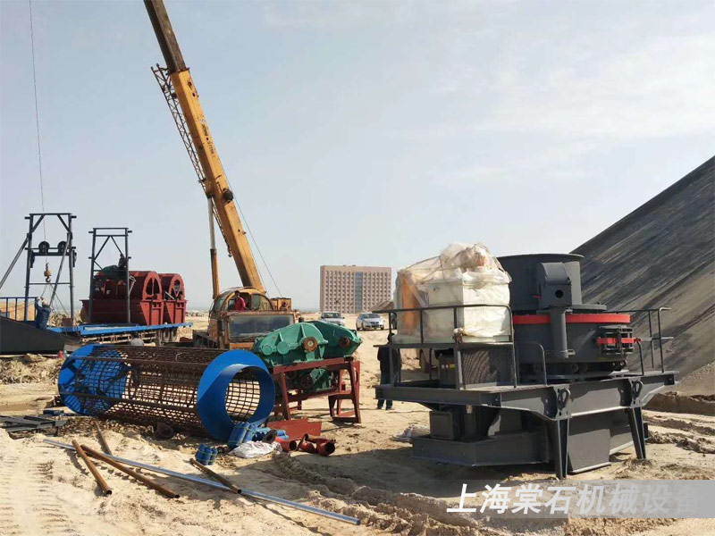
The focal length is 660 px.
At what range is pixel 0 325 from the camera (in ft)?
53.1

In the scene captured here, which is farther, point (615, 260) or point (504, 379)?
point (615, 260)

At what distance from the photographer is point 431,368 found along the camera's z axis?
25.8ft

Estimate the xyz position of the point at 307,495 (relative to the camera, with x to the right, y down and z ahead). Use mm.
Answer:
(-508, 2286, 6668)

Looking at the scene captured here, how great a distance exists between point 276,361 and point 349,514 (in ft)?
14.7

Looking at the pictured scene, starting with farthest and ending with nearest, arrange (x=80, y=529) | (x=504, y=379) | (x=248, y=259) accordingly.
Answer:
(x=248, y=259) → (x=504, y=379) → (x=80, y=529)

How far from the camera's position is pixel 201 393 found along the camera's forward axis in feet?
28.9

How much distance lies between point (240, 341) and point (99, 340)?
24.3 feet

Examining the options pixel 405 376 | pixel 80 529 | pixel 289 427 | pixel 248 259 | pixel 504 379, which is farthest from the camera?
pixel 248 259

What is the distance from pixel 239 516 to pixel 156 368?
469cm

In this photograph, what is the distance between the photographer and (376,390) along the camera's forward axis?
769cm

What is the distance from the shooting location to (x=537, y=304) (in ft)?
25.5

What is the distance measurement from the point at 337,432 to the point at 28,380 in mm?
9706

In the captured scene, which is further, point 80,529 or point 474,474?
point 474,474

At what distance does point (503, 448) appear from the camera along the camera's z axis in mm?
6953

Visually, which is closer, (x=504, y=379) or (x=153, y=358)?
(x=504, y=379)

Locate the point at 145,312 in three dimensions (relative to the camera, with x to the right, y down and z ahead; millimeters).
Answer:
(-6544, 1364, 20453)

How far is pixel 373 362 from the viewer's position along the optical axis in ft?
69.8

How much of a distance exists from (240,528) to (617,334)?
476 centimetres

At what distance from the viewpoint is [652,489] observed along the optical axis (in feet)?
22.0

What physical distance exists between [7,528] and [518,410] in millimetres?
4905

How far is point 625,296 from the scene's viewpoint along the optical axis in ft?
73.5

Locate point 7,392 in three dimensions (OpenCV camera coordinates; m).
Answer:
(-7.58, 2.70, 14.38)
